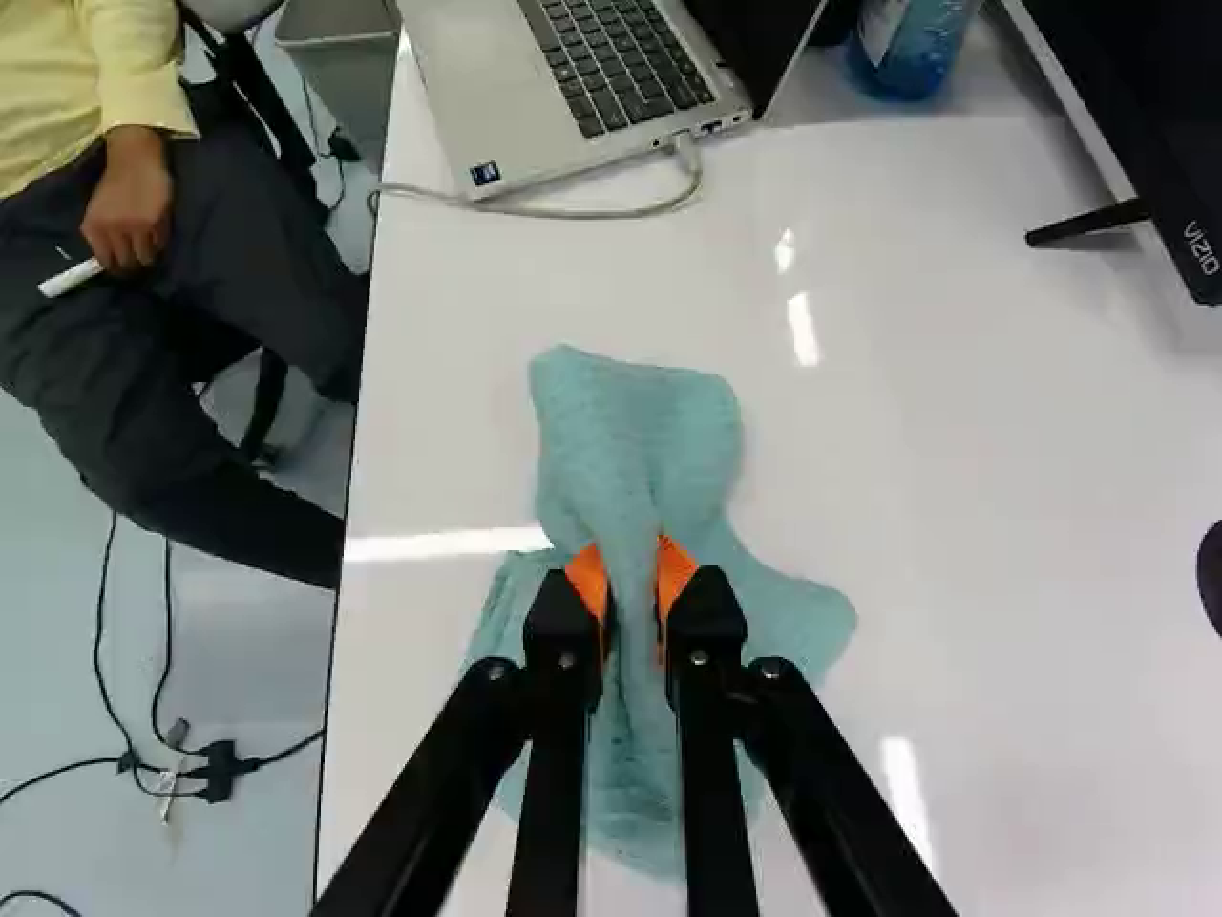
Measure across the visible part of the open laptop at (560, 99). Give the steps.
Actual size ~ 25.5 cm
Opposite edges: (428, 99), (772, 99)
Size in the image = 772 - 428 = 344 px
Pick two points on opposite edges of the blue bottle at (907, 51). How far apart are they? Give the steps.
Actual size ~ 7.7 cm
Opposite edges: (848, 51), (959, 51)
Size in the image = 959 - 848 = 111 px
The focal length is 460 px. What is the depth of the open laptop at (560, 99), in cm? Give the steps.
Depth = focal length * actual size / size in the image = 460 * 25.5 / 344 = 34.1 cm
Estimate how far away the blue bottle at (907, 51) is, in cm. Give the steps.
Depth = focal length * actual size / size in the image = 460 * 7.7 / 111 = 31.9 cm
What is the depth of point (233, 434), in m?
1.13
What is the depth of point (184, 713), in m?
0.94
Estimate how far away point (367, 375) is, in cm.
27.5
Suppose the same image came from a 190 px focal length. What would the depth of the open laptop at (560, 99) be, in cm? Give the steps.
Depth = focal length * actual size / size in the image = 190 * 25.5 / 344 = 14.1 cm
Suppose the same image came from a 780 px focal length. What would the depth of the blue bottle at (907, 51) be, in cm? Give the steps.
Depth = focal length * actual size / size in the image = 780 * 7.7 / 111 = 54.1 cm
